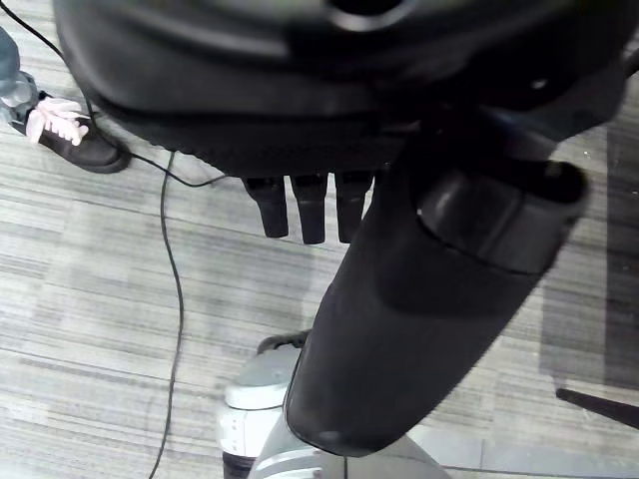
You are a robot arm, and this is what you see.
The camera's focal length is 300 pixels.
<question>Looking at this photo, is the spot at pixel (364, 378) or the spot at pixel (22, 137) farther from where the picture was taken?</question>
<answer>spot at pixel (22, 137)</answer>
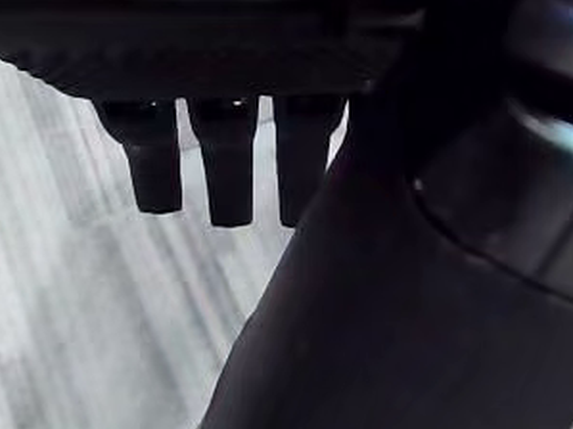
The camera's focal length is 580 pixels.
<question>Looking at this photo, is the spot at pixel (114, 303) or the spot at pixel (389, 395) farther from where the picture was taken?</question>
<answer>spot at pixel (114, 303)</answer>
